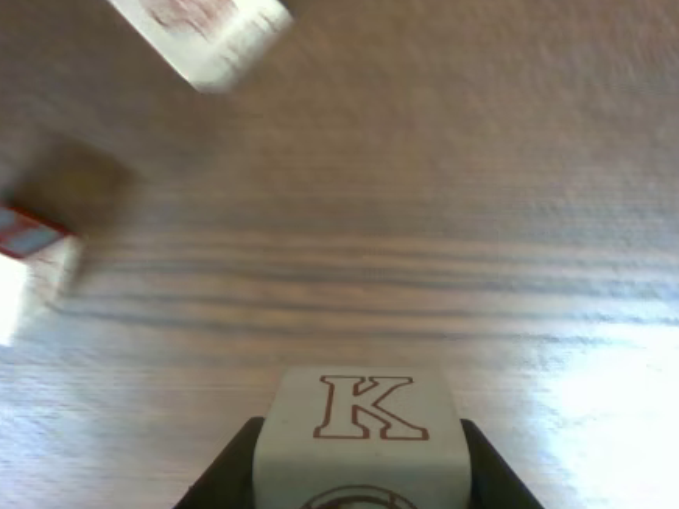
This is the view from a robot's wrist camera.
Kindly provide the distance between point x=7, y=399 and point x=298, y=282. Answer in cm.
12.7cm

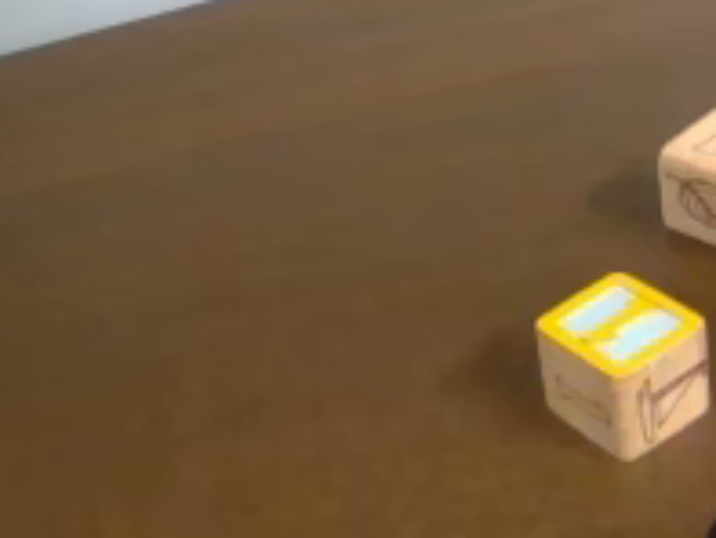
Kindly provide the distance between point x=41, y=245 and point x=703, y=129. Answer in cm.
24.3cm

